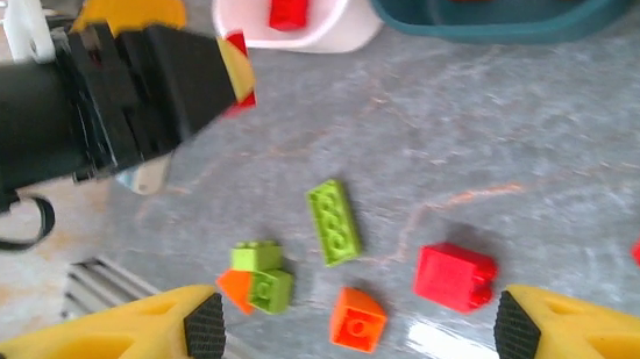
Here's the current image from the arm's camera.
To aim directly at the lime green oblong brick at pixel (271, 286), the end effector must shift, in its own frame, down.
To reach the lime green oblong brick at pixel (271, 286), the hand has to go left.
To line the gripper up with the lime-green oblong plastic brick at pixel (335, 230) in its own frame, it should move 1.8 centimetres left and 15.6 centimetres down.
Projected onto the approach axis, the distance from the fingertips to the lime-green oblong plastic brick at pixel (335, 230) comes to 22.6 centimetres.
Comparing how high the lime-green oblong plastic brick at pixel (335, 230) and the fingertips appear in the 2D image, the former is higher.
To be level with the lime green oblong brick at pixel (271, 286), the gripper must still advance 22.6 centimetres.
